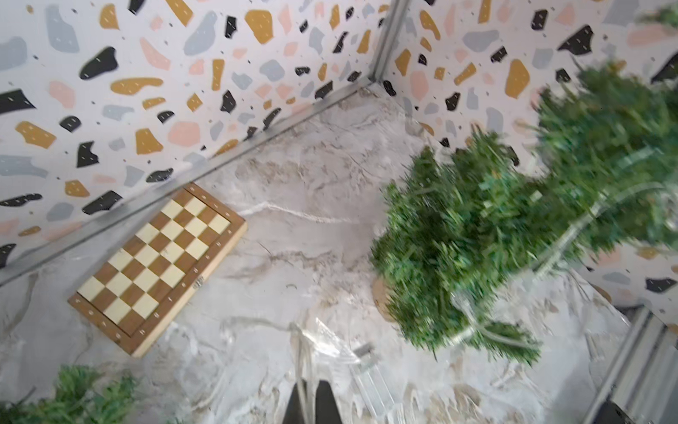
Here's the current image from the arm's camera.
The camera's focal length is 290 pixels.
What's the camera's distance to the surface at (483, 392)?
Approximately 45.2 cm.
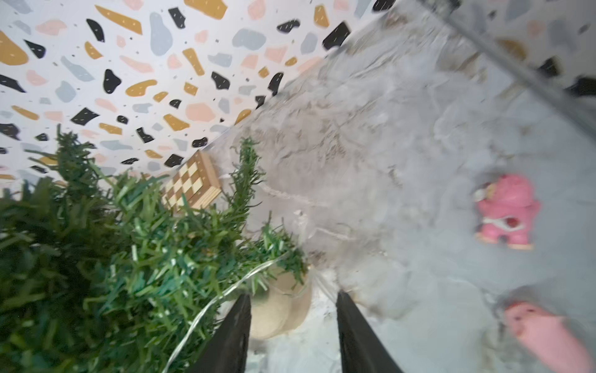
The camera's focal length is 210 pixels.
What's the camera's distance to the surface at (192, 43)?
Approximately 37.9 cm.
